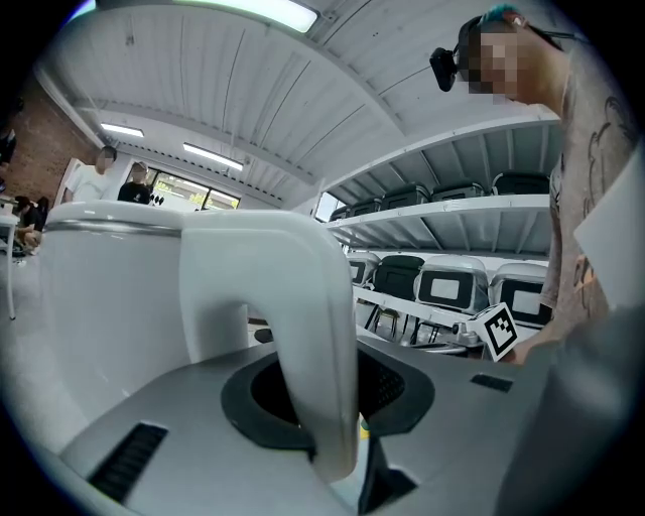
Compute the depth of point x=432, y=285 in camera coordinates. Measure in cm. Around 59.7 centimeters.
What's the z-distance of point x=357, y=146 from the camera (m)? Depth: 1.845 meters.
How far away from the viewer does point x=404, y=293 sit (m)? About 0.733 meters from the camera.
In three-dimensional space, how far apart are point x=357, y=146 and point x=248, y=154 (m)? Straight line: 1.835 meters.
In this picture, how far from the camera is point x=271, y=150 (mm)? Around 2308 millimeters.
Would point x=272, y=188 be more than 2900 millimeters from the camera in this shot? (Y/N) Y
